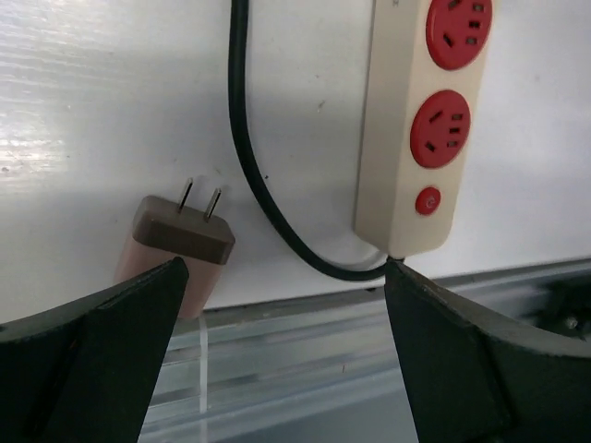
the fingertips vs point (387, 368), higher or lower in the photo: Higher.
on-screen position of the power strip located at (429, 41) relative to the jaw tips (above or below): Above.
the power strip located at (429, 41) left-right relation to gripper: Right.
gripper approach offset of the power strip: 3 inches.
